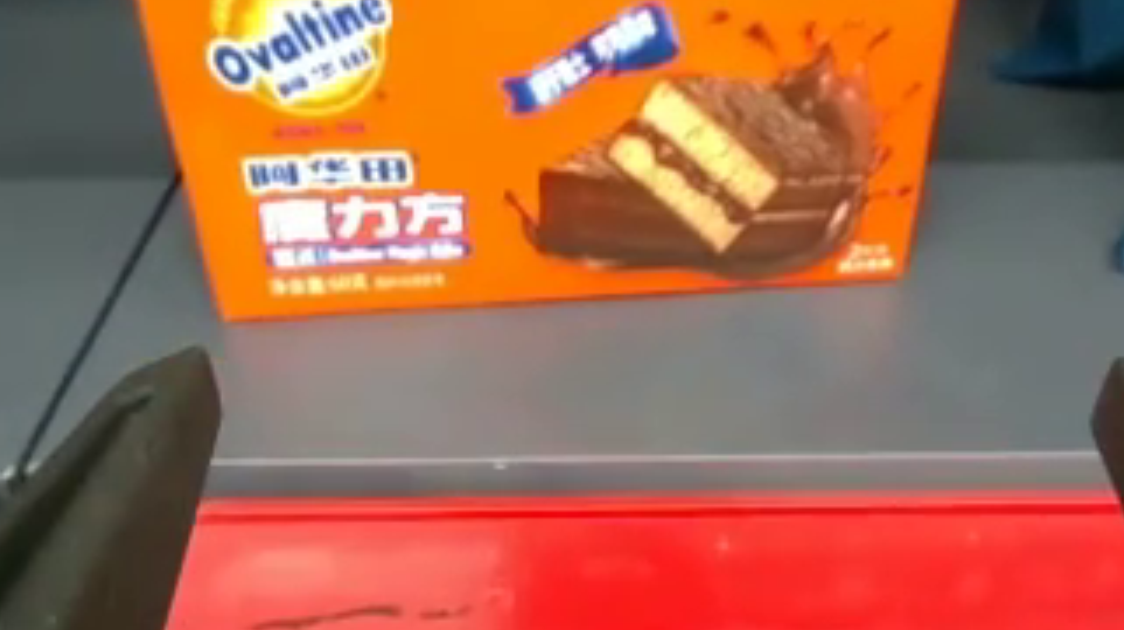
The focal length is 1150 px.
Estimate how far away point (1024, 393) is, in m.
0.30
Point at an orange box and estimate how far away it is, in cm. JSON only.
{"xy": [554, 61], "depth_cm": 28.7}
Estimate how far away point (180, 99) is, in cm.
28.6
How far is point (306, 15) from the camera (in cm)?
27.5
